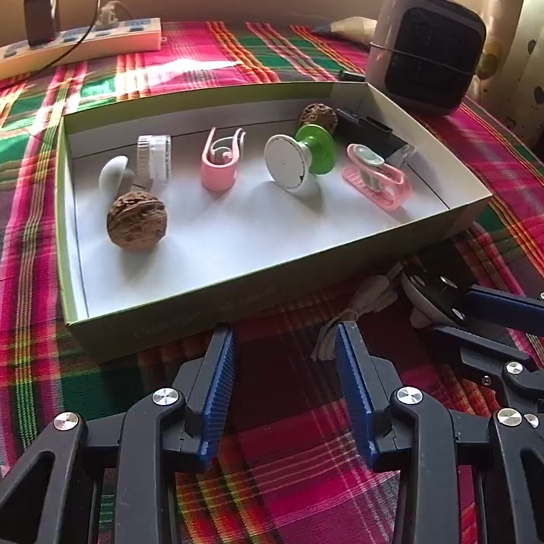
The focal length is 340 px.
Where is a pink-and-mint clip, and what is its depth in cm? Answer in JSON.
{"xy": [222, 154], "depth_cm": 19.6}
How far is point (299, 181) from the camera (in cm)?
19.2
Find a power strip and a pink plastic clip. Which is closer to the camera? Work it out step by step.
Power strip: at (133, 35), depth ≈ 30.2 cm
Pink plastic clip: at (381, 182), depth ≈ 20.3 cm
Depths: 20.3 < 30.2
Closer to the camera: pink plastic clip
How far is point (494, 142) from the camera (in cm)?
34.1
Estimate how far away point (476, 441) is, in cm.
6.1
